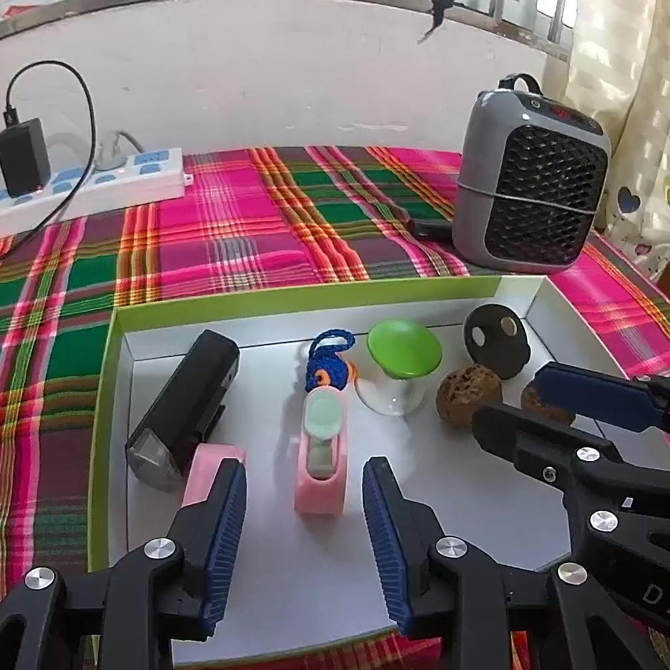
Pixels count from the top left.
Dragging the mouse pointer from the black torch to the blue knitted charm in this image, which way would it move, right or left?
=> right
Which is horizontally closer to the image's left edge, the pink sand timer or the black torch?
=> the black torch
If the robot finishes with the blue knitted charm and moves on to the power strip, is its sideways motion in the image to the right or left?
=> left
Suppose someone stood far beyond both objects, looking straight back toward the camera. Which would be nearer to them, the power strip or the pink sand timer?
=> the power strip
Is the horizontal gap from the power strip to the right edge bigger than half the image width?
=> yes
